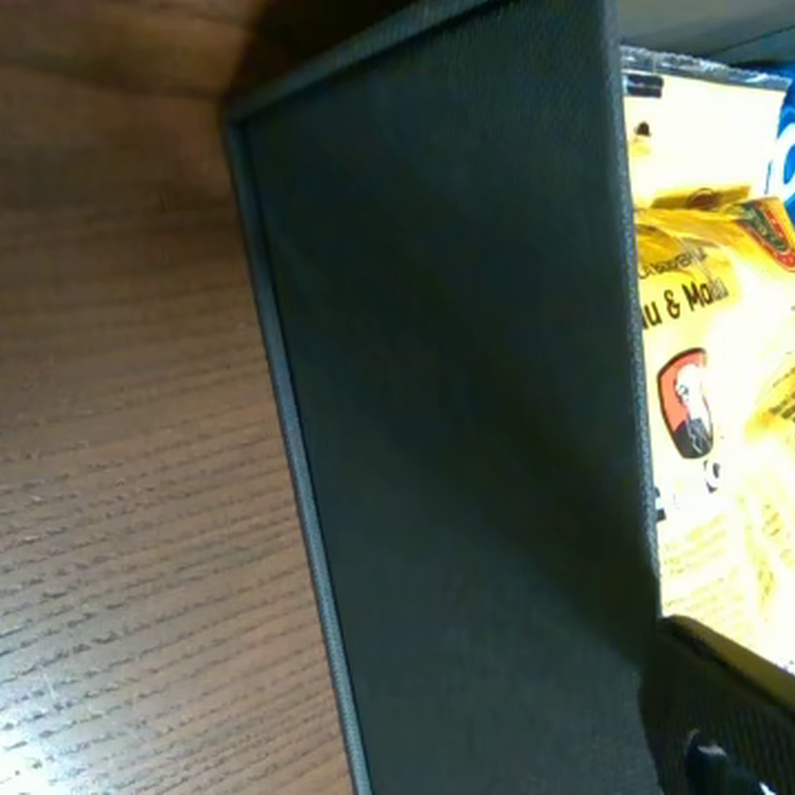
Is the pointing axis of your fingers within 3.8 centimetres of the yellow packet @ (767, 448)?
nope
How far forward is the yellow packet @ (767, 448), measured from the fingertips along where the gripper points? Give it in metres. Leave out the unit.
0.048
